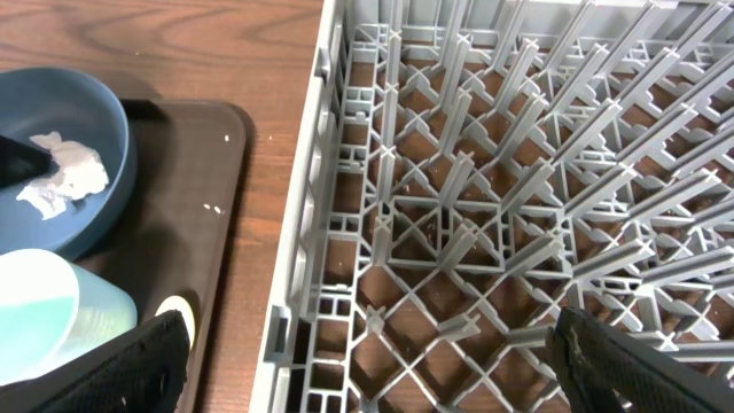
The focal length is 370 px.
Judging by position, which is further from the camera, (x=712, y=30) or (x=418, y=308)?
(x=712, y=30)

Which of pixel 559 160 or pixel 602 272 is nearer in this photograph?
pixel 602 272

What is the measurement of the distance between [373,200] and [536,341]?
0.16 meters

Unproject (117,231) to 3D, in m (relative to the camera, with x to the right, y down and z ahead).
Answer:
(-0.215, 0.023, 0.323)

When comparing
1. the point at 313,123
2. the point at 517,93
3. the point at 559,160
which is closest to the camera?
the point at 313,123

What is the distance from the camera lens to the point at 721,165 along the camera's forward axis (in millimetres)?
338

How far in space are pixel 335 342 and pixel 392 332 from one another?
0.04 m

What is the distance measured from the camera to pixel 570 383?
0.276 feet

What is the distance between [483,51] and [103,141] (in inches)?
14.90

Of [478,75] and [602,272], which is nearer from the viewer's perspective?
[602,272]

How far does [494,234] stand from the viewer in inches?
12.03

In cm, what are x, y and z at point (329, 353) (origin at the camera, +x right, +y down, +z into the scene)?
(-2.5, 11.0, 27.4)

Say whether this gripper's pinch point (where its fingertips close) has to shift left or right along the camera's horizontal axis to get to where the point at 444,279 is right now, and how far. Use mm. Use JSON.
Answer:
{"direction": "right", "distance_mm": 66}

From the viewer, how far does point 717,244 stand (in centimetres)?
30.1

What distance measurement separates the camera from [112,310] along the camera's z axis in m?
0.26

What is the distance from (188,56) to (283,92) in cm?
11.9

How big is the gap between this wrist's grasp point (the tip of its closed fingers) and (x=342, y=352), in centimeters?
19.9

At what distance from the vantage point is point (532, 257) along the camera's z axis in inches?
9.91

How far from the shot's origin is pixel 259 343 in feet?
0.94

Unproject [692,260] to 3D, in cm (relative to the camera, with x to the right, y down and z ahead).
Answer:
(22.1, 3.8, 24.8)

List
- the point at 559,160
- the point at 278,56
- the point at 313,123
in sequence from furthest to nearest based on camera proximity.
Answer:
the point at 278,56 > the point at 559,160 > the point at 313,123

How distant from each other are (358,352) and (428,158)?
173 mm

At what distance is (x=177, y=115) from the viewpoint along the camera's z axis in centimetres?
36.7

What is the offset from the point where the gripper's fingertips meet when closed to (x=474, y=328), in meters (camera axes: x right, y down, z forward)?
(0.070, 0.043, 0.139)

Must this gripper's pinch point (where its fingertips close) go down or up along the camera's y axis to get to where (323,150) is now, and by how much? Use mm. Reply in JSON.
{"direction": "up", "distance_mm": 76}

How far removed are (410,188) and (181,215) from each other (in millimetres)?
203

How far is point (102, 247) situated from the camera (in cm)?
31.7
